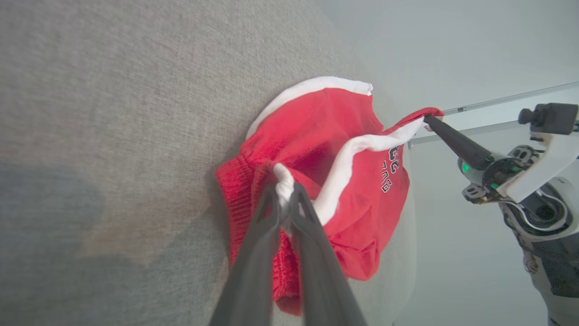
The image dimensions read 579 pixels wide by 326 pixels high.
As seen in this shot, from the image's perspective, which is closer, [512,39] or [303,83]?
[303,83]

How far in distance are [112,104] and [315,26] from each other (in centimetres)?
24.2

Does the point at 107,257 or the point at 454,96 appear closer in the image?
the point at 107,257

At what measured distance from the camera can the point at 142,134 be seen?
9.3 cm

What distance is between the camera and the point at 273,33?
0.611 feet

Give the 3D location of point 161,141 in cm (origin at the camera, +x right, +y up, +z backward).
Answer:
(-5.8, 1.4, -9.9)

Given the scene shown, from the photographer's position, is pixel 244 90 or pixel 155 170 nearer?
pixel 155 170

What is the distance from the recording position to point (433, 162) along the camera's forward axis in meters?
1.078

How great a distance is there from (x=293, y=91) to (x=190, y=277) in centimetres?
14.6

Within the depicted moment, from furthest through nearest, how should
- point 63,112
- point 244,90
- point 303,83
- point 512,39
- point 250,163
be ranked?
point 512,39 > point 303,83 > point 244,90 > point 250,163 > point 63,112

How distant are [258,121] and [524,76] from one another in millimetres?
1165

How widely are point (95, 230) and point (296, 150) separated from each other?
0.110 metres

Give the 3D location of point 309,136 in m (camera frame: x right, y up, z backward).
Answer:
(0.015, 0.026, -0.164)

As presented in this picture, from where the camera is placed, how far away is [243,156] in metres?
0.123

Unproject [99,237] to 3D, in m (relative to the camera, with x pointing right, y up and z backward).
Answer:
(-0.069, -0.024, -0.078)

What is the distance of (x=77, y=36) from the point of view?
0.258 ft

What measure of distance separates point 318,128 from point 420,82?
919 millimetres

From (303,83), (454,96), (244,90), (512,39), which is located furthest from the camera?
(454,96)

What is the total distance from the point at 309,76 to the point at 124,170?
0.189m

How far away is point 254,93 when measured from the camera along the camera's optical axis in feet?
0.506

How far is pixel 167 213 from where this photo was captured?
98mm

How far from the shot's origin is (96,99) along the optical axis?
82mm

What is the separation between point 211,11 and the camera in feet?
0.439
